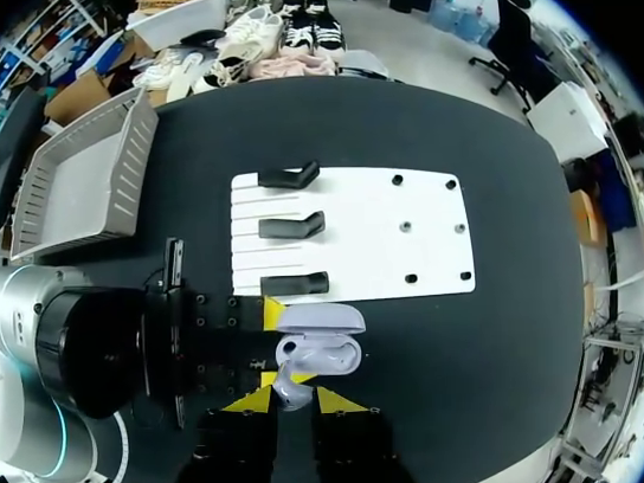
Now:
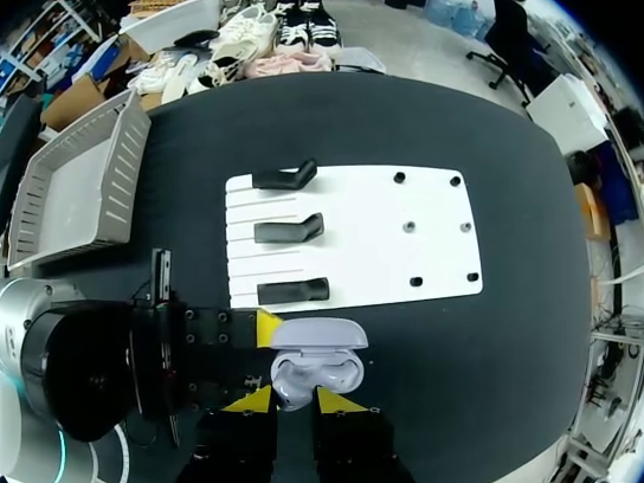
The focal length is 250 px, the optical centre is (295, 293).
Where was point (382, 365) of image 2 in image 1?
[378, 358]
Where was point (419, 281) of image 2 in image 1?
[414, 278]
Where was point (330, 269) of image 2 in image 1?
[330, 264]
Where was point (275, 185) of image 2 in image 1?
[279, 184]
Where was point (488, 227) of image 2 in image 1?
[482, 229]
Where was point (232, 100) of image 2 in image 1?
[237, 100]
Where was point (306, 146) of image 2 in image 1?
[309, 147]
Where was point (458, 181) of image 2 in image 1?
[454, 185]
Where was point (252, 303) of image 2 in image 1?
[256, 294]
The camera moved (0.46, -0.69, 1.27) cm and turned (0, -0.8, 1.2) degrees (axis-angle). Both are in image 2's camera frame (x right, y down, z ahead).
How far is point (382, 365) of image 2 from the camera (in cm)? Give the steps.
Same point in image 1: (378, 358)
Lens distortion: too large to triangulate
Depth by eye ≈ 26.1 cm
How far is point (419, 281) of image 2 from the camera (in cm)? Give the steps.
Same point in image 1: (414, 278)
Lens distortion: too large to triangulate
Depth by eye ≈ 24.4 cm
